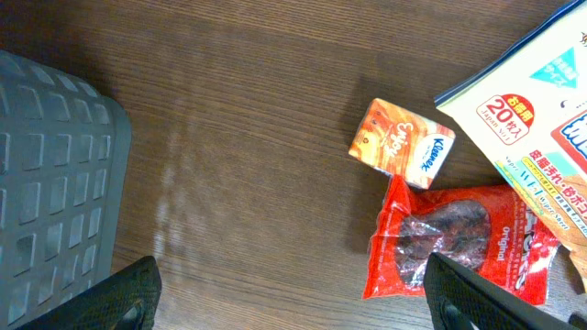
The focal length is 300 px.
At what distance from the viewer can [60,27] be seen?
1.028 feet

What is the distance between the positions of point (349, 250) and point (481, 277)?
8.81 inches

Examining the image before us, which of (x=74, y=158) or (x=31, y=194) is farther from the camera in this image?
(x=74, y=158)

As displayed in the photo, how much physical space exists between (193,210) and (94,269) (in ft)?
0.348

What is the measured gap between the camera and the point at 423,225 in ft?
0.813

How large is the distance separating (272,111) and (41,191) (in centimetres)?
19.0

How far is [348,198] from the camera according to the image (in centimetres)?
28.8

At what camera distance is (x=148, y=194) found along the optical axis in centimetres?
31.7

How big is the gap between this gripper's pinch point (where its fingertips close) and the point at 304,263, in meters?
0.215

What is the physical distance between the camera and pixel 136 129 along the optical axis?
0.312 m

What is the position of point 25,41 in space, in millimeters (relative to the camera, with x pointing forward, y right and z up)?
(320, -291, 134)

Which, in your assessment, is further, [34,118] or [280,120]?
[280,120]

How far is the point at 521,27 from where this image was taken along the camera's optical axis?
0.831 feet

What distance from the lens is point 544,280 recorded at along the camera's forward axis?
0.247 metres

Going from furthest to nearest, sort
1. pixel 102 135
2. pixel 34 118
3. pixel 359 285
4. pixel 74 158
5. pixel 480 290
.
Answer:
pixel 359 285, pixel 102 135, pixel 74 158, pixel 34 118, pixel 480 290

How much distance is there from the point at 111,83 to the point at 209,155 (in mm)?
131

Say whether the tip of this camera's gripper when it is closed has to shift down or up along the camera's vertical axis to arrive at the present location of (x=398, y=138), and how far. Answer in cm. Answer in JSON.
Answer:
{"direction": "up", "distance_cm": 5.6}

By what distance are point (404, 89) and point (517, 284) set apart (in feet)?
0.628

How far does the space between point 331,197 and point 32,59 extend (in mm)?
354

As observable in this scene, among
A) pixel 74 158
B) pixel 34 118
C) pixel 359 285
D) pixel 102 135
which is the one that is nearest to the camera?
pixel 34 118

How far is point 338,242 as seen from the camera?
293mm

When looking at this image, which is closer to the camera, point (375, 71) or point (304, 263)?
point (375, 71)

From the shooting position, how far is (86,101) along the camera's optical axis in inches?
9.47

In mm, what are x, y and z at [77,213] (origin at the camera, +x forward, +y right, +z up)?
(243, -179, -39)

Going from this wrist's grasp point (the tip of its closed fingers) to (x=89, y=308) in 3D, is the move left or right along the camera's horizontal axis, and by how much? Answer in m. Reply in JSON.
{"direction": "left", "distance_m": 0.043}

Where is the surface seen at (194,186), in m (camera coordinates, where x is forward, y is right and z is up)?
(0.308, -0.103, -0.022)

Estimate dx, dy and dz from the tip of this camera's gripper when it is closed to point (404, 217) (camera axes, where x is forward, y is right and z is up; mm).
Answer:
(156, 94, -10)
